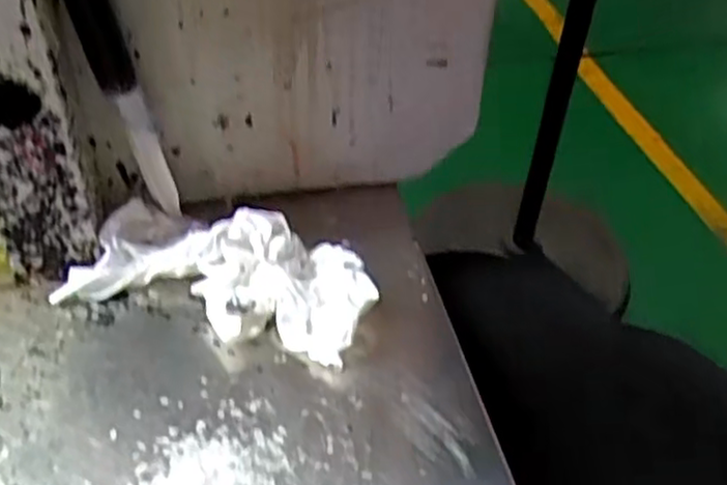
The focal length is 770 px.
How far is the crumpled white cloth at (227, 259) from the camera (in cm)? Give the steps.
Opposite edges: (98, 236), (378, 301)
Actual size ≈ 13.0 cm
Size in pixels = sqrt((378 - 98)^2 + (301 - 236)^2) = 287 px
Distance = focal length * actual size / size in pixels = 770 * 13.0 / 287 = 34.9 cm
